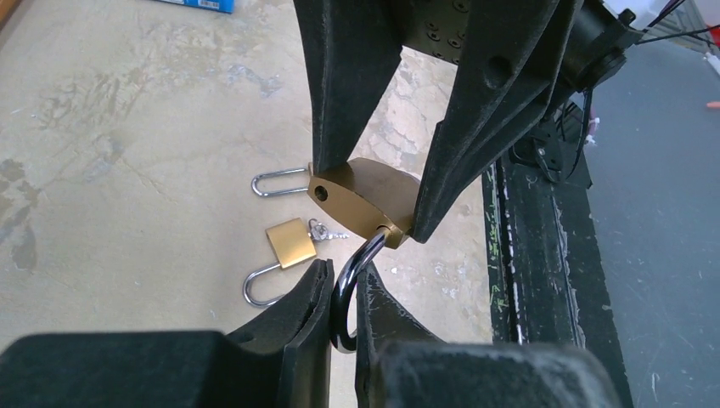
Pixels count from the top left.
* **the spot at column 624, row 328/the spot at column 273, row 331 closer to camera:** the spot at column 273, row 331
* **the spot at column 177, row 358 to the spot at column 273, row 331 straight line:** 4.6 cm
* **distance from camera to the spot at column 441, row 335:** 31.4 cm
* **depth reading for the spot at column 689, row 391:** 35.2 cm
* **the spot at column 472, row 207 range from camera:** 38.7 cm
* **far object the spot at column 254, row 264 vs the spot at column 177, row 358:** the spot at column 254, row 264
